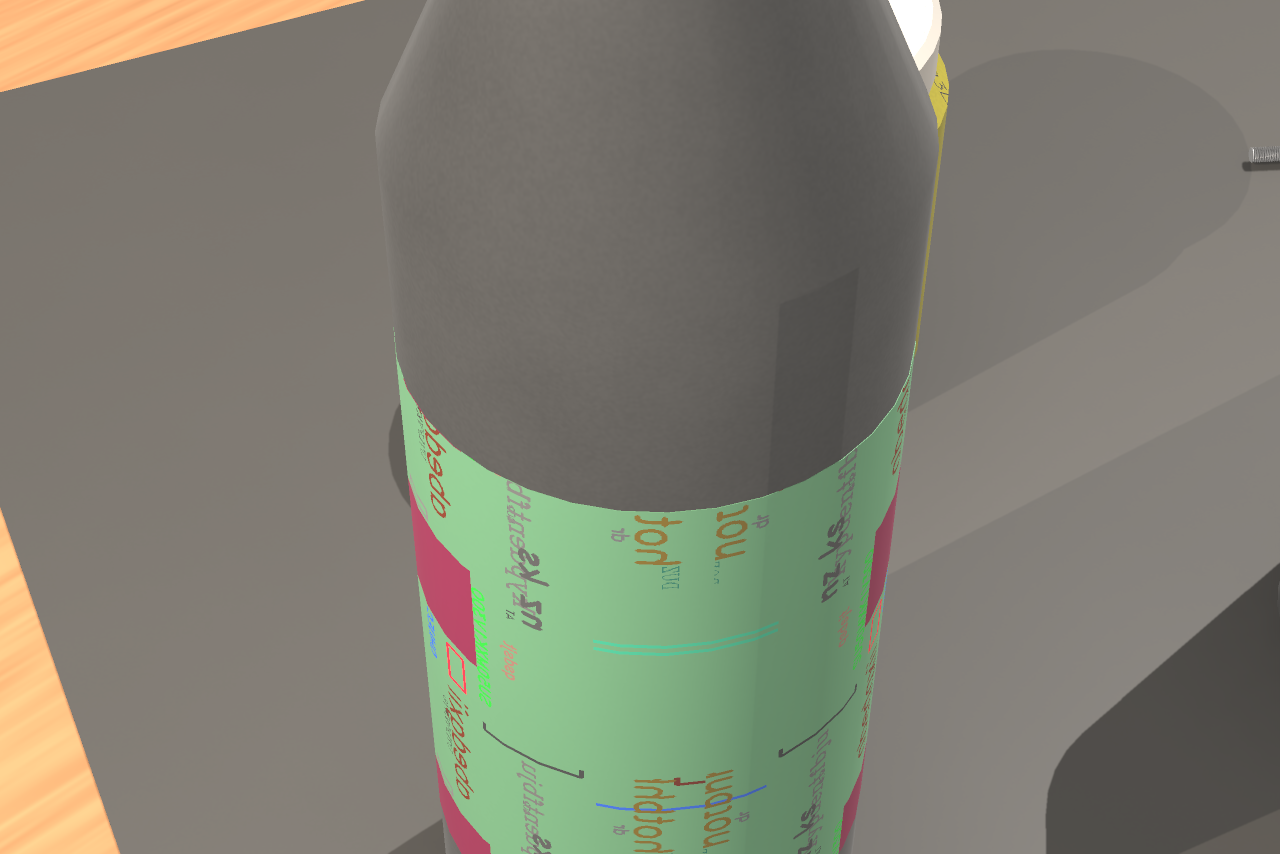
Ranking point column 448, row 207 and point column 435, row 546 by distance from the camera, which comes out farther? point column 435, row 546
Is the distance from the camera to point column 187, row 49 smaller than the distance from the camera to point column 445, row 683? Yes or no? no
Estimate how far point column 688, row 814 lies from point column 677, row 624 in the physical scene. 47 mm
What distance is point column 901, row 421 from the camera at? 338 mm
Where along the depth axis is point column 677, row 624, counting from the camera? 332 mm
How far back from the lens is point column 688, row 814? 366 mm
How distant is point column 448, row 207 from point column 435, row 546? 70 mm
